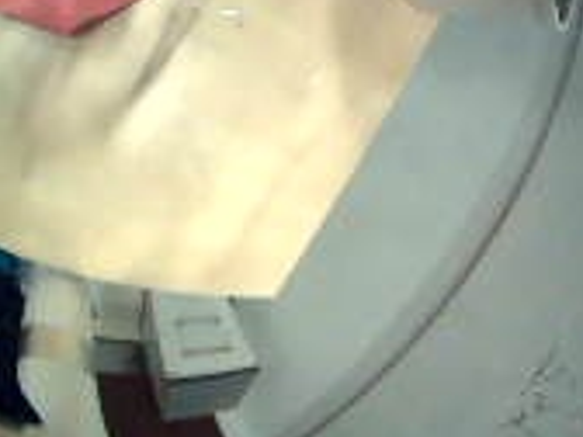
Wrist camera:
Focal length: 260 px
### the depth at the spot at pixel [105, 123] in centimetres?
Looks like 21.3 centimetres.

### Which is nearest the camera out of the spot at pixel [522, 327] and the spot at pixel [234, 216]?
The spot at pixel [234, 216] is nearer the lens.

### the spot at pixel [543, 36] further from lens than the spot at pixel [154, 282]
Write 1 for yes and 0 for no.
1

### From the camera, how far is the spot at pixel [366, 36] in centimetres?
The camera is 27.1 centimetres from the spot at pixel [366, 36].

### Let me know the depth of the spot at pixel [241, 383]. In centimetres, please.
111.2 centimetres from the camera.

### Estimate how far the spot at pixel [522, 327] lies from the spot at pixel [241, 383] in the physical scene. In centimetres, please.
They're about 109.1 centimetres apart.

